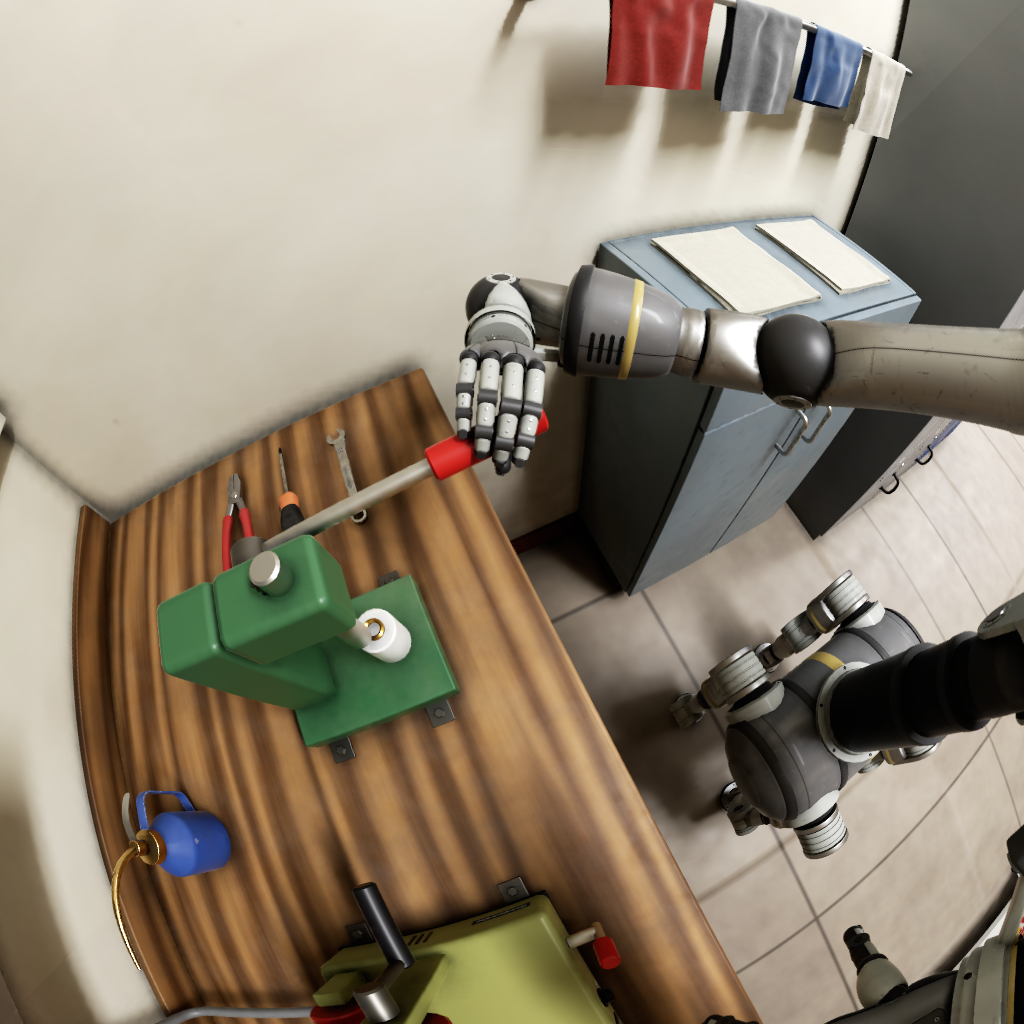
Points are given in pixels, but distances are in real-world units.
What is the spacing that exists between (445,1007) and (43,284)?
882 mm

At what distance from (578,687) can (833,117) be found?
3.664ft

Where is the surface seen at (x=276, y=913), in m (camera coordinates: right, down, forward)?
(-0.267, 0.455, 0.338)

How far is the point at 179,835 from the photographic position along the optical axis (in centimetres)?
31.6

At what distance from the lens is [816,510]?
1.359m

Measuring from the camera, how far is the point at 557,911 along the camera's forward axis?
1.125 feet

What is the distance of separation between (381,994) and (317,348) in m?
0.731

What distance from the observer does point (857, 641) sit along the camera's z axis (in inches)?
29.29

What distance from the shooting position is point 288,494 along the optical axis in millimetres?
576

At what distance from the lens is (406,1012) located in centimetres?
17.4

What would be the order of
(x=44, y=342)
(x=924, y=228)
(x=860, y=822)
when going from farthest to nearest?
(x=860, y=822)
(x=924, y=228)
(x=44, y=342)

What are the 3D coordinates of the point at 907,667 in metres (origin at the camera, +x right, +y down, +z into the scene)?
(0.586, 0.231, 0.486)

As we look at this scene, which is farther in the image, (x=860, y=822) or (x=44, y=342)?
(x=860, y=822)

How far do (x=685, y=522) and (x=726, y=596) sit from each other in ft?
1.893

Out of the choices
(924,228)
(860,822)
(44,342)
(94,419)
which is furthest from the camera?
(860,822)

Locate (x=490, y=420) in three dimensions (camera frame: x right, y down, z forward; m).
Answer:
(-0.014, -0.061, 0.308)

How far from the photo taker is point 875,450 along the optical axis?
102.2 centimetres

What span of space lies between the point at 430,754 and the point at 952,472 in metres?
2.473

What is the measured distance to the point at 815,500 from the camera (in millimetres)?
1348

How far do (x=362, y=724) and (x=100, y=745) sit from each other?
415 millimetres

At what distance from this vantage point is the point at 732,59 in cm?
34.4

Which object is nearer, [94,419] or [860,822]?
[94,419]

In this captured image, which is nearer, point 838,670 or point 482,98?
point 482,98
